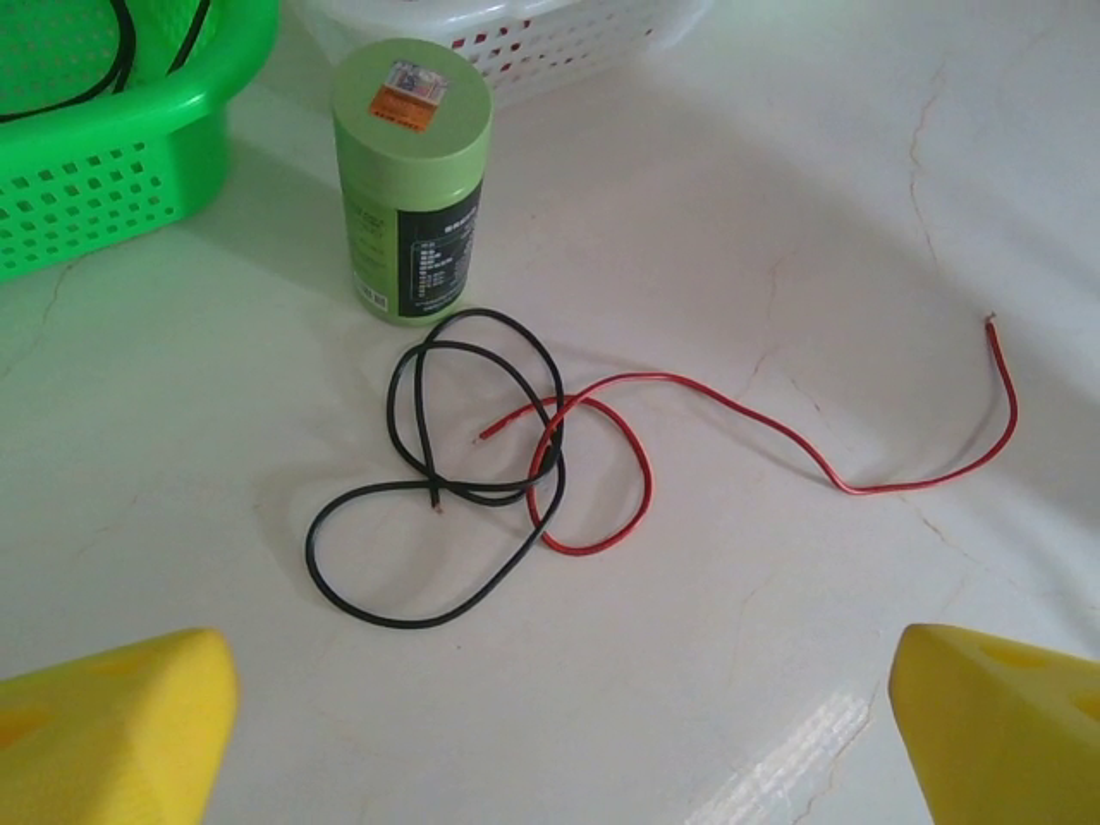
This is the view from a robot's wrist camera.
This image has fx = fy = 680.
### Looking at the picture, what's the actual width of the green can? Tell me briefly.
Looks like 45 mm.

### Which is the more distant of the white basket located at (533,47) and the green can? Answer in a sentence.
The white basket is the more distant one.

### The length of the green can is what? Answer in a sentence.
That's around 110 mm.

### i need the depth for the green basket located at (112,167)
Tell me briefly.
Roughly 225 mm.

